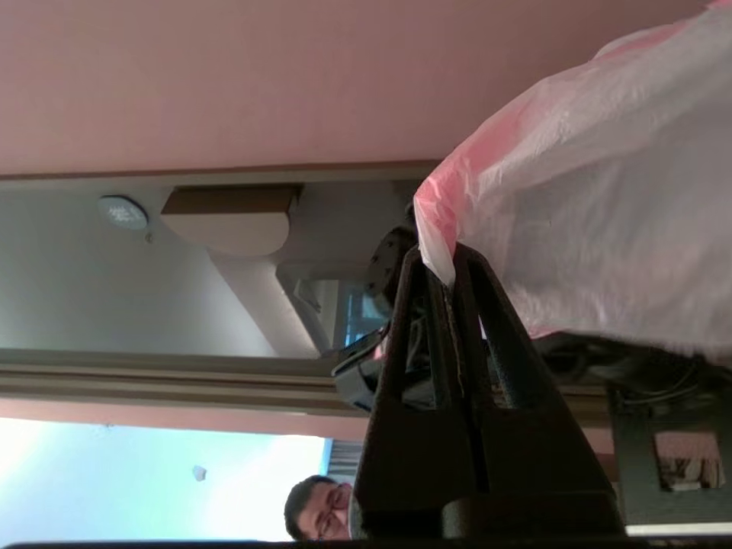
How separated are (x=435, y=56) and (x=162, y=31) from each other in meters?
0.241

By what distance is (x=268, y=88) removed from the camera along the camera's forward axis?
18.50 inches

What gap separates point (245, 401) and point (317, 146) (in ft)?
2.278

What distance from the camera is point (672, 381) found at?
44.8 cm

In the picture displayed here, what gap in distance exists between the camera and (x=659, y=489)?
43.0 centimetres

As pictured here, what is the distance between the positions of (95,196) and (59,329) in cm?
48.2

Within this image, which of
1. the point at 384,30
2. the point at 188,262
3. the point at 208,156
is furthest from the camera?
the point at 188,262

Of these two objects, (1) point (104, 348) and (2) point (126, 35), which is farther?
(1) point (104, 348)

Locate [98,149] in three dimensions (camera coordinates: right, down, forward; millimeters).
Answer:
(-301, -142, 574)

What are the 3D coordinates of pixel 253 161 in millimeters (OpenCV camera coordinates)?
(-122, -125, 550)

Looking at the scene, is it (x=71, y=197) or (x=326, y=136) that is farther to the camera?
(x=71, y=197)

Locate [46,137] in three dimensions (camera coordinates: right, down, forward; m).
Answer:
(-0.356, -0.154, 0.572)

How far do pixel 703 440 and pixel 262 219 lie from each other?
1.692ft

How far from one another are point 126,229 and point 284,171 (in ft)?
0.967

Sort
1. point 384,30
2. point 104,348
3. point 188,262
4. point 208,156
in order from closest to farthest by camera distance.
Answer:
point 384,30, point 208,156, point 188,262, point 104,348

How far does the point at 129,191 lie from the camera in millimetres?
639

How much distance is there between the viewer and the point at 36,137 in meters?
0.575

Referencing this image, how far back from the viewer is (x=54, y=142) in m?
0.575

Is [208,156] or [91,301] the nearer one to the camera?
[208,156]

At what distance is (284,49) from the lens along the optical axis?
434 mm

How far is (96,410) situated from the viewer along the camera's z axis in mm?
1179

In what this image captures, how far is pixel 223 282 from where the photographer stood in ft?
2.581

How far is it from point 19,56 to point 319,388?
2.399 feet
